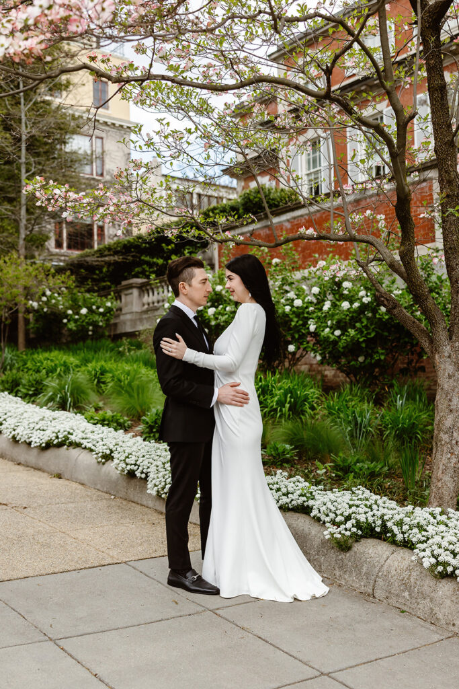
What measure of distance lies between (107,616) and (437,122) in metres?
4.16

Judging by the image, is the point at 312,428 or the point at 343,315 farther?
the point at 343,315

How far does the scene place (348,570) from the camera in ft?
14.2

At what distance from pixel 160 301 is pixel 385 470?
12.6m

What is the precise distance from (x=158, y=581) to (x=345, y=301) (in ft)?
17.2

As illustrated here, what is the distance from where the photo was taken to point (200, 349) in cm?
444

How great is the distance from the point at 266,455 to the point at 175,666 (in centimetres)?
348

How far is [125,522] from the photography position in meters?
5.80

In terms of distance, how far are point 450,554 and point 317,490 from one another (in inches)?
58.5

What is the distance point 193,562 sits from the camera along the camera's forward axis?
4848 millimetres

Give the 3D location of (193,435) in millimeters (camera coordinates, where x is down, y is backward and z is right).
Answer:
(590, -4230, -235)

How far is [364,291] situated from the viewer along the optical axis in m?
8.52

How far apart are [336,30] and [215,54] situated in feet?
3.43

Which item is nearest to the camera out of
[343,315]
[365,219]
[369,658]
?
[369,658]

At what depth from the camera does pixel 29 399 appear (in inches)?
424

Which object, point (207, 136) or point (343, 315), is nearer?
point (207, 136)

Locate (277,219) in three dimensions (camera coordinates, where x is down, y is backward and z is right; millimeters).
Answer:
(-2586, -13539, 1004)

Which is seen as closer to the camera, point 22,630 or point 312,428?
point 22,630

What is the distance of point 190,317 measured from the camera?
445cm

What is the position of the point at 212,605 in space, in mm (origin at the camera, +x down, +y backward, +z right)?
(1581, -3961, -106)

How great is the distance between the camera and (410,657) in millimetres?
3316

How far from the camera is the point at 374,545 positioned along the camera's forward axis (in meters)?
4.28

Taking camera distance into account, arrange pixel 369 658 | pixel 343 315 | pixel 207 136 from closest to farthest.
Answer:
pixel 369 658, pixel 207 136, pixel 343 315
